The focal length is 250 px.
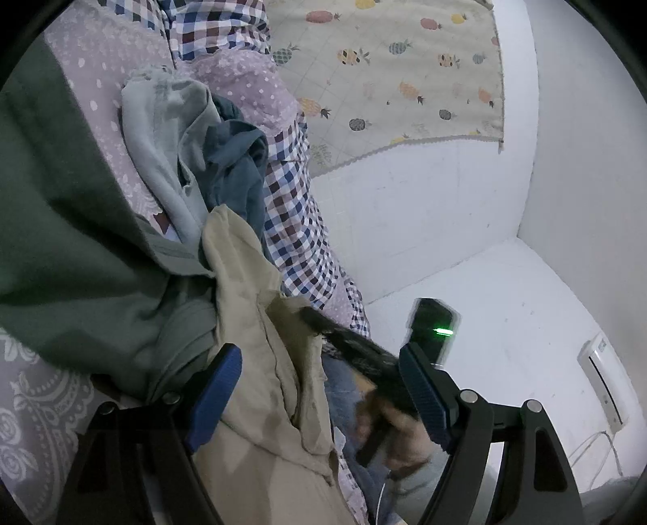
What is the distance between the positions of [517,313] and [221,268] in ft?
6.837

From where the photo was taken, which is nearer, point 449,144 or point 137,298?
point 137,298

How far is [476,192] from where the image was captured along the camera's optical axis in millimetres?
1464

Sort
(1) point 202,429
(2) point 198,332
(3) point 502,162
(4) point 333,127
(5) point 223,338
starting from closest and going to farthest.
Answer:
(1) point 202,429, (2) point 198,332, (5) point 223,338, (4) point 333,127, (3) point 502,162

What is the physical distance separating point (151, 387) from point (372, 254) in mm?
1521

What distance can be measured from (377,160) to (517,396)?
5.499 feet

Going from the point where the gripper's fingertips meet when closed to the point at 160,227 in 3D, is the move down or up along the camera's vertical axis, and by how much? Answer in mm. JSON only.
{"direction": "up", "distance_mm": 78}

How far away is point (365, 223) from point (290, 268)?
29.60 inches

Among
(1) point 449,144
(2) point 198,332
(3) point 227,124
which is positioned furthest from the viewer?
(1) point 449,144

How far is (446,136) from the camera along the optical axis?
111.0 cm

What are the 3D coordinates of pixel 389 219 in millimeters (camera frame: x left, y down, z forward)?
(-418, -360, 1395)

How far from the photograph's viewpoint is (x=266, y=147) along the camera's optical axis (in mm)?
309

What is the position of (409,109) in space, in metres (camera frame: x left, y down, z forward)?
(-0.448, -0.842, 0.955)

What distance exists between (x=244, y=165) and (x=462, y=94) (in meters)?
1.435

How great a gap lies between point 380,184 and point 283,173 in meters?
0.821

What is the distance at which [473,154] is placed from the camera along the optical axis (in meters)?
1.235

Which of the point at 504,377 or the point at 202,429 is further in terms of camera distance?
the point at 504,377

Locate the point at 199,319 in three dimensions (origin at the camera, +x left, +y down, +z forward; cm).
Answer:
(7.1, 2.3, 13.5)

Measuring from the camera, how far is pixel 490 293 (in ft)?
5.442

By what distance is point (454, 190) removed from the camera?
1397 mm

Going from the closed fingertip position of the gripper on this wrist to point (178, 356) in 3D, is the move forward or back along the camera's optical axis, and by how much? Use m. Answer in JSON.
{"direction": "back", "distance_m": 0.027}

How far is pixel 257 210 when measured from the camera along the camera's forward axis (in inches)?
12.64

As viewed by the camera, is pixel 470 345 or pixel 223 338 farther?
pixel 470 345

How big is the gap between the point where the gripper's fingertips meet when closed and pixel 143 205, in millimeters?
166

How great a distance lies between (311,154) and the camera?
3.285 ft

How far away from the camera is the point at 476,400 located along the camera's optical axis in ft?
0.221

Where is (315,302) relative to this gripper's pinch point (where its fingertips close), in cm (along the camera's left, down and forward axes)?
(1.2, 4.7, 76.7)
